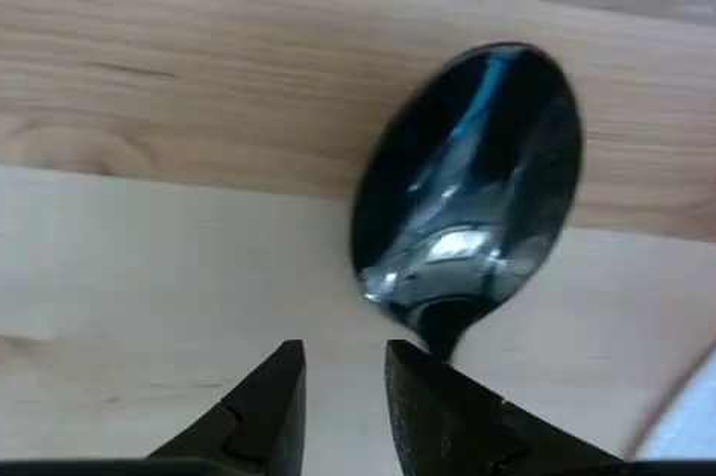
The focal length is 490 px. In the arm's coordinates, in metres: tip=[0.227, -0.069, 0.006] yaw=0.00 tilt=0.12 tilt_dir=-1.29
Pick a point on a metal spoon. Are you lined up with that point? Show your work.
Metal spoon: at (464, 181)
Where the gripper would land: (338, 326)
Gap right in the picture ≈ 0.022 m
Gap up in the picture ≈ 0.040 m
Picture right, in the arm's axes = (cos(yaw), sin(yaw)) = (cos(0.00), sin(0.00)) = (1.000, 0.000)
Picture up, in the arm's axes = (-sin(yaw), cos(yaw)) = (0.000, 1.000)
Move = gap right × picture right + gap up × picture up = 0.022 × (1.000, 0.000) + 0.040 × (0.000, 1.000) = (0.022, 0.040) m
New position = tip + move = (0.227, -0.069) + (0.022, 0.040) = (0.249, -0.029) m
Distance to move = √(0.022² + 0.040²) = 0.046 m
Lined up (within 0.02 m)? 0.046 ≥ 0.02, so no
